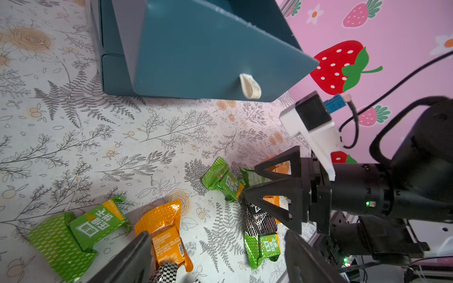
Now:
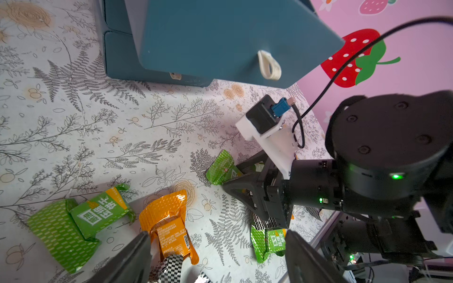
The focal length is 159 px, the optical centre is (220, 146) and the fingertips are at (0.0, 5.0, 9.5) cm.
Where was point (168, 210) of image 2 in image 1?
[163, 219]
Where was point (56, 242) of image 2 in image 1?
[56, 254]
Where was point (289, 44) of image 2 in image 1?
[266, 68]
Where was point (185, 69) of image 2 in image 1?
[174, 93]
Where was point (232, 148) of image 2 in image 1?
[225, 157]
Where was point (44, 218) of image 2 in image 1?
[43, 231]
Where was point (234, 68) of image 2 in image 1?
[218, 88]
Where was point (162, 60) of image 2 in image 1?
[153, 88]
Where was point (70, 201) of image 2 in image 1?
[68, 214]
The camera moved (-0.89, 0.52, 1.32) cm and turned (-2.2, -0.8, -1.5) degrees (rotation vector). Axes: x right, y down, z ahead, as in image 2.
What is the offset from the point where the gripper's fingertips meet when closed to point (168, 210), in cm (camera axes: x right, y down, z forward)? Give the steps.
Match in image 1: (163, 219)
Lens distortion: small
Corrected for the turn = (163, 219) rotated by (2.2, 0.8, 1.5) degrees = (165, 210)
Shift in x = 165 - 168 = -3 px, too small to triangulate
Estimated depth ≈ 19.3 cm
Right of the camera ≈ -6.4 cm
Down from the camera ≈ 7.2 cm
Offset = (right, down, depth) - fingertips = (-6.4, 7.2, 19.3) - (0.0, 5.0, 9.5) = (-6.4, 2.2, 9.8) cm
Is that point where the fingertips would close? no
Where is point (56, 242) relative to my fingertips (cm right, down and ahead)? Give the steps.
Match in image 1: (56, 254)
Lens distortion: small
Corrected for the turn = (56, 254) rotated by (2.2, 0.8, 1.5) degrees = (62, 240)
Shift in x = 62 - 56 = 6 px, too small to triangulate
Estimated depth ≈ 14.0 cm
Right of the camera ≈ -14.5 cm
Down from the camera ≈ 7.9 cm
Offset = (right, down, depth) - fingertips = (-14.5, 7.9, 14.0) - (0.0, 5.0, 9.5) = (-14.5, 2.9, 4.5) cm
Is that point where the fingertips would close? no
